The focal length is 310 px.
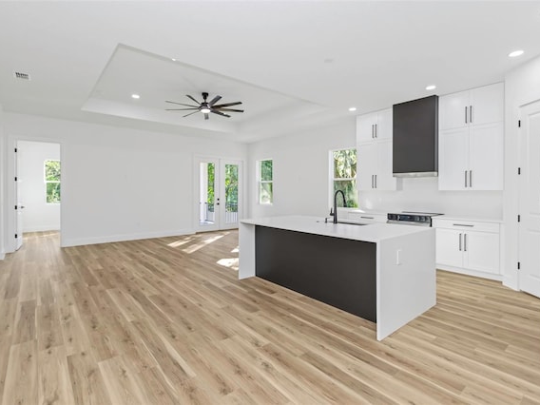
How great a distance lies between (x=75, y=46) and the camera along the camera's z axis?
10.8 feet

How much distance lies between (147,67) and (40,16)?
176 cm

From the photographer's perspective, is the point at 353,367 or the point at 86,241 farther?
the point at 86,241

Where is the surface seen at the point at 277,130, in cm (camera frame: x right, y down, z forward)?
(18, -184, 789)

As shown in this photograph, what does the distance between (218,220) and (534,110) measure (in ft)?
24.8

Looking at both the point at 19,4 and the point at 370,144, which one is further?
the point at 370,144

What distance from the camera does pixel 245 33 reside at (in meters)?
2.99

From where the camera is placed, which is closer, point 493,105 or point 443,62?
point 443,62

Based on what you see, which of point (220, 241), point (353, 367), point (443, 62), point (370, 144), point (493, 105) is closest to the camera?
point (353, 367)

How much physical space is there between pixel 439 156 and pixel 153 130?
21.1 feet

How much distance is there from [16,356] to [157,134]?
21.2 ft

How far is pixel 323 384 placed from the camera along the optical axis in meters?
1.96

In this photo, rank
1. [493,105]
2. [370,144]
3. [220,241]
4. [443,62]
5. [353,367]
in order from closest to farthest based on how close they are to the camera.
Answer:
[353,367] < [443,62] < [493,105] < [370,144] < [220,241]

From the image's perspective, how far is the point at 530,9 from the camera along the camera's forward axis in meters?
2.58

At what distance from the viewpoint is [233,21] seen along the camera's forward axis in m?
2.76

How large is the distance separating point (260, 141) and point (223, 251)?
4323 mm

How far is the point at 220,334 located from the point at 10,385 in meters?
1.41

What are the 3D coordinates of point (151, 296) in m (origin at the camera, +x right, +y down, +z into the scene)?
(-1.39, 1.10, 3.60)

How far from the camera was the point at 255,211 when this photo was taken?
9658 millimetres

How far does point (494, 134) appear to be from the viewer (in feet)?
14.3

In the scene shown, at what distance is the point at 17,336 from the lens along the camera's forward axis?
104 inches

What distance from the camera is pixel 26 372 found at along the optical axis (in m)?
2.11

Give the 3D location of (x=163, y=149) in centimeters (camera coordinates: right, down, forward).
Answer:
(-279, -139, 809)
